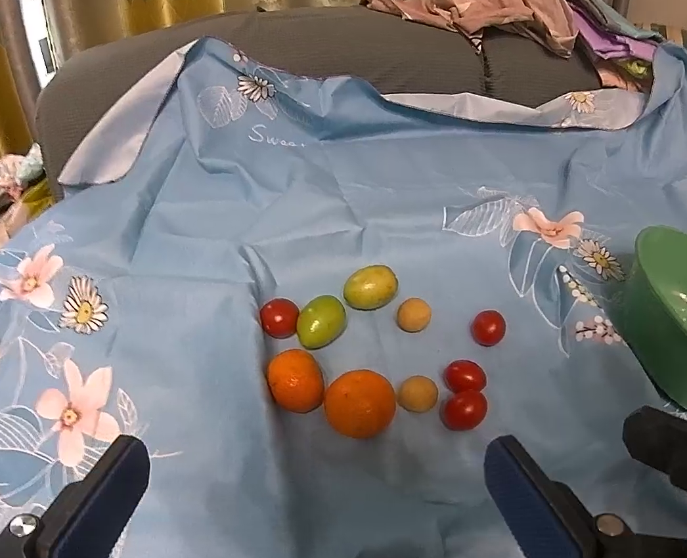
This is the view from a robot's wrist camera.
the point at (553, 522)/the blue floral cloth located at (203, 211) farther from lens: The blue floral cloth located at (203, 211).
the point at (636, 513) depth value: 18.7 cm.
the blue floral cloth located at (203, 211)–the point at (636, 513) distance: 50.0 cm.
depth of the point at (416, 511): 21.0 cm.
